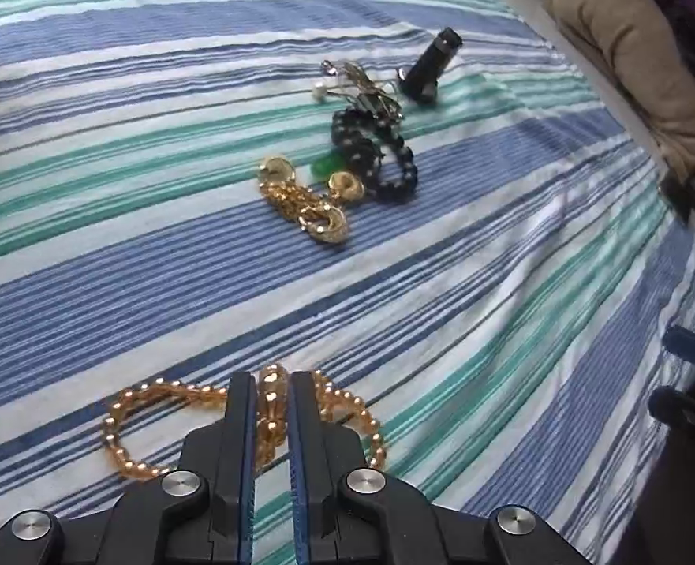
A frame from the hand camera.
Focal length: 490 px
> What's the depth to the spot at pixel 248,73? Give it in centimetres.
31.9 cm
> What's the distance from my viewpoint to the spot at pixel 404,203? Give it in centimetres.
32.5 cm
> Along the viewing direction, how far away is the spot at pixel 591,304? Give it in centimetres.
37.9 cm
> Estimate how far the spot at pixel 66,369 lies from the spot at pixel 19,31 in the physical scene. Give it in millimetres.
246 mm
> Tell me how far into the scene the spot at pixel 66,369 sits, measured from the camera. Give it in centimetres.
17.8 cm
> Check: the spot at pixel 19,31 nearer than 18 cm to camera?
no
